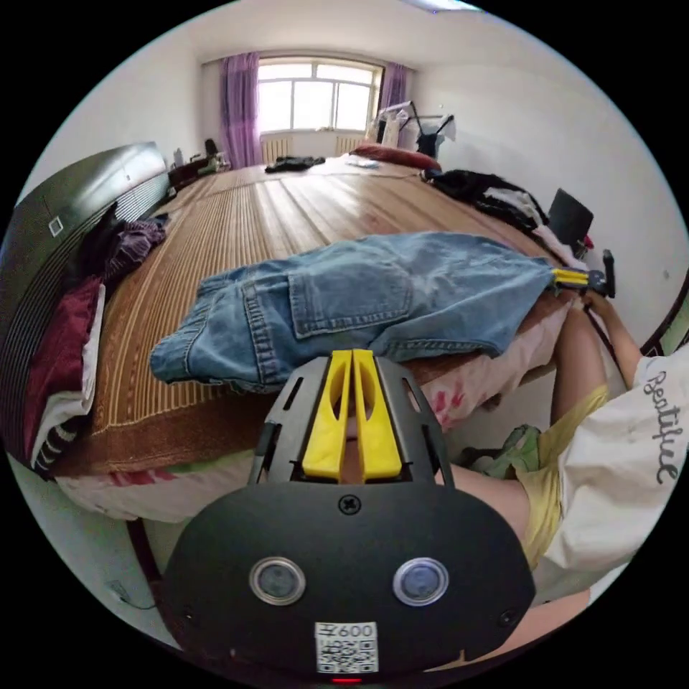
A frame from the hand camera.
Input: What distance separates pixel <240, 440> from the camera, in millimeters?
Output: 187 mm.
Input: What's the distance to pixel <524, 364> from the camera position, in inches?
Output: 13.7 in.
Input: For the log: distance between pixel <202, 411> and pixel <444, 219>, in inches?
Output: 34.2 in.
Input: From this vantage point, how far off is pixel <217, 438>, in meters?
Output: 0.184 m.
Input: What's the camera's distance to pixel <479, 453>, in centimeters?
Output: 65.2 cm.
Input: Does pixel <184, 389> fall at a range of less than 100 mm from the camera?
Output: No.
